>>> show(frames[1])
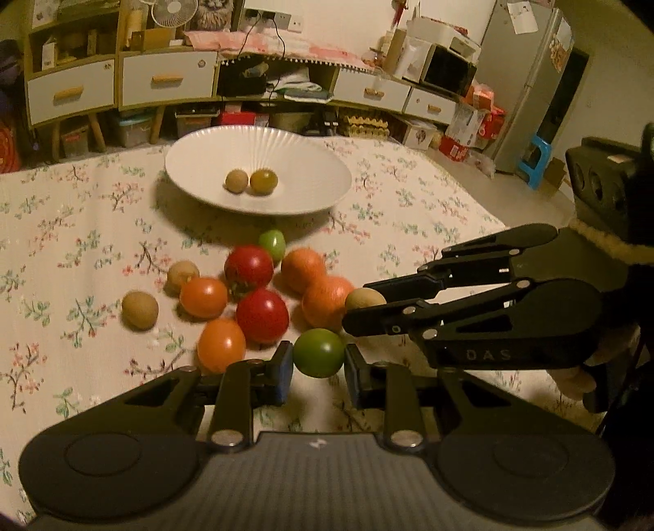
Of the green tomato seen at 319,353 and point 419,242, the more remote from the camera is point 419,242.
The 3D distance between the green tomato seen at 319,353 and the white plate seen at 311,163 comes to 28.9 centimetres.
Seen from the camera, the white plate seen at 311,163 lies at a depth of 36.9 centimetres.
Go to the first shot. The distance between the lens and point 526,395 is 21.9 centimetres.
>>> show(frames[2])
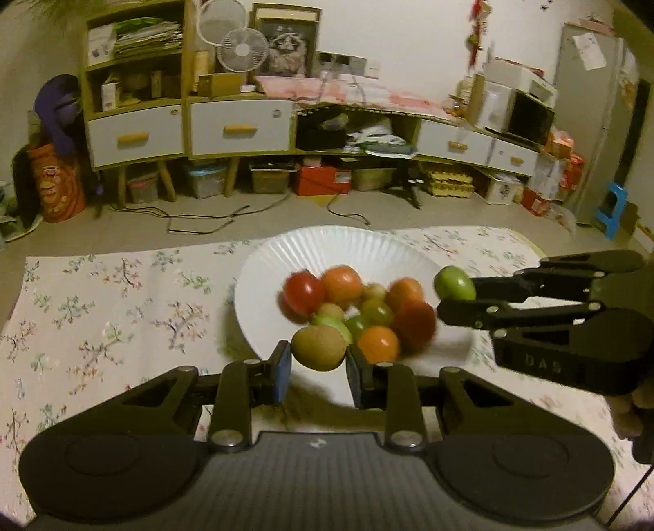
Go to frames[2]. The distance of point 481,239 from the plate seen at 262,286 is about 36.2 centimetres.
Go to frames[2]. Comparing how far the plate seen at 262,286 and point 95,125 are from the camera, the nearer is the plate seen at 262,286.
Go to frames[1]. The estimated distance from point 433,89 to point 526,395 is 177.8 centimetres.
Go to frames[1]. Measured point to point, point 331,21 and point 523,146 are 177.5 centimetres apart.
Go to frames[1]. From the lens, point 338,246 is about 30.2 centimetres away.
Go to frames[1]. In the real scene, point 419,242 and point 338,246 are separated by 10.5 centimetres, point to point.
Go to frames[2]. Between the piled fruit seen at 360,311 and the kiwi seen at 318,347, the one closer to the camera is the kiwi.
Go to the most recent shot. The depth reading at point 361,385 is 10.6 centimetres.
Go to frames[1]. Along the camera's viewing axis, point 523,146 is 187.7 centimetres out.
